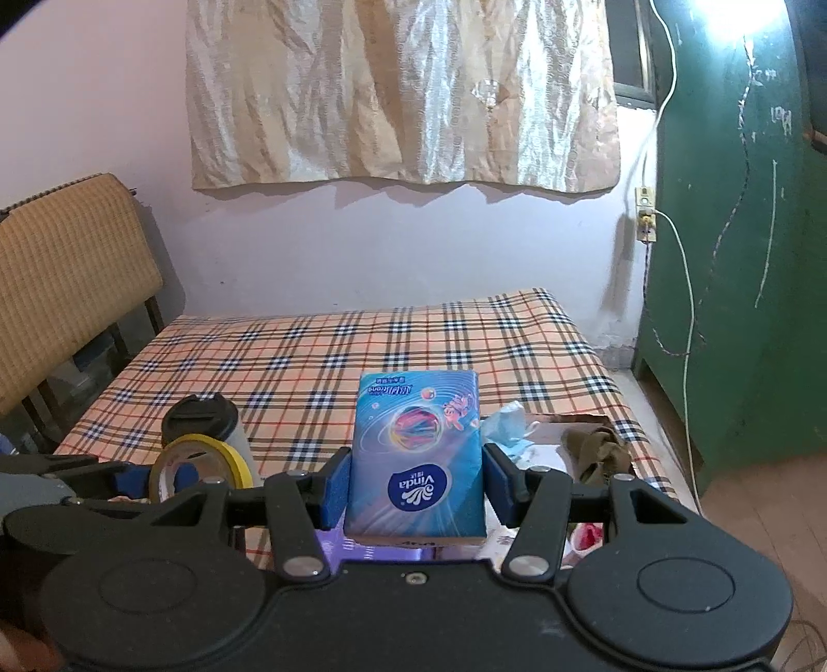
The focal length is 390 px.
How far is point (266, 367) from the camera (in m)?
0.587
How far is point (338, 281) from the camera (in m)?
1.138
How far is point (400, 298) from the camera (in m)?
1.156
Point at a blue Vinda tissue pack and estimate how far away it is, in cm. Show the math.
Position in the image: (417, 448)
Edge pixels: (353, 459), (481, 457)
Span in the image = sqrt((481 - 353)^2 + (459 - 457)^2) = 128 px
Real span: about 4.3 cm
Depth = focal length * real span / span in the image = 390 * 4.3 / 128 = 13.1 cm
